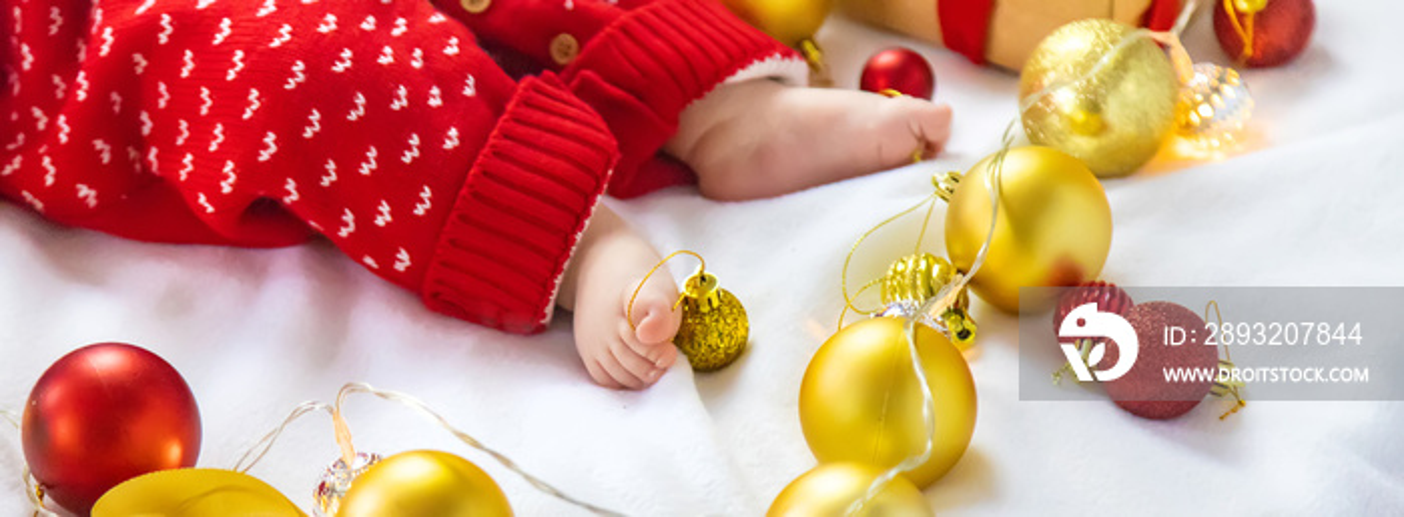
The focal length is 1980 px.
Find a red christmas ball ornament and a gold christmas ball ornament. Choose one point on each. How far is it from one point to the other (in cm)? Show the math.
Red christmas ball ornament: pixel (1162, 357), depth: about 70.0 cm
Gold christmas ball ornament: pixel (887, 399), depth: about 66.6 cm
Gap across the image: about 10.1 cm
Depth gap = 70.0 - 66.6 = 3.4 cm
Total distance = sqrt(gap across the image^2 + depth gap^2) = sqrt(10.1^2 + 3.4^2) = 10.7 cm
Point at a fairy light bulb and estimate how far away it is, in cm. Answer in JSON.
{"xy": [1214, 107], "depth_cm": 82.9}
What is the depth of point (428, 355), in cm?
77.5
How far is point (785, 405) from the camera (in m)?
0.737
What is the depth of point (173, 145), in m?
0.813
